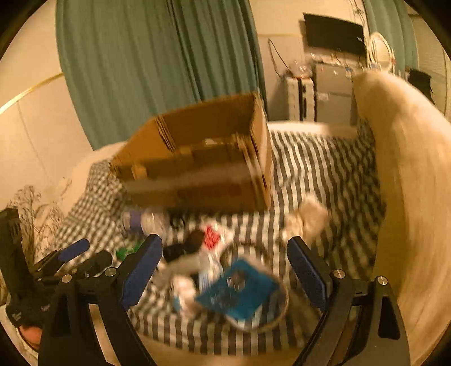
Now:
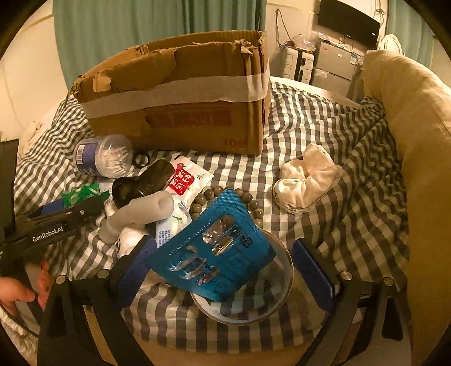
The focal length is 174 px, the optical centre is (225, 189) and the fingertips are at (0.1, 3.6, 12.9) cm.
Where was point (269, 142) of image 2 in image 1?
[275, 197]
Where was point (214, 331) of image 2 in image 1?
[241, 339]
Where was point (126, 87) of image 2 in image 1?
[159, 175]
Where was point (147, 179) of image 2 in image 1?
[187, 242]
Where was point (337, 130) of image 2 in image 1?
[332, 171]
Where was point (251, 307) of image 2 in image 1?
[265, 320]
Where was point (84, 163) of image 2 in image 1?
[132, 228]
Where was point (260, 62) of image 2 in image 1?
[255, 149]
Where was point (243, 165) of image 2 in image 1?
[256, 221]
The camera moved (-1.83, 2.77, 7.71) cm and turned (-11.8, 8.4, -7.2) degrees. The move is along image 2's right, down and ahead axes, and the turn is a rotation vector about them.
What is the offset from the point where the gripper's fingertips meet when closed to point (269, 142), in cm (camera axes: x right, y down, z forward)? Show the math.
Same point in image 1: (275, 197)
Lens distortion: too large to triangulate
Depth by eye ≈ 24.9 cm
Right of the camera ≈ 6.6 cm
Down from the camera ≈ -7.0 cm
Offset = (right, down, depth) − fingertips = (6.6, -7.0, 24.9) − (0.1, 3.6, 12.9) = (6.5, -10.6, 12.0) cm
Would closing now pinch that exact spot? no
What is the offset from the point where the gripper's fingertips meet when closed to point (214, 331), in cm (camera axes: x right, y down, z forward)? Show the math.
Same point in image 1: (241, 339)
Lens distortion: too large to triangulate
Depth by eye ≈ 11.5 cm
Right of the camera ≈ -0.9 cm
Down from the camera ≈ 12.5 cm
Offset = (right, down, depth) − fingertips = (-0.9, 12.5, 11.5) − (0.1, 3.6, 12.9) = (-1.0, 8.9, -1.4) cm
Would closing now pinch that exact spot? no
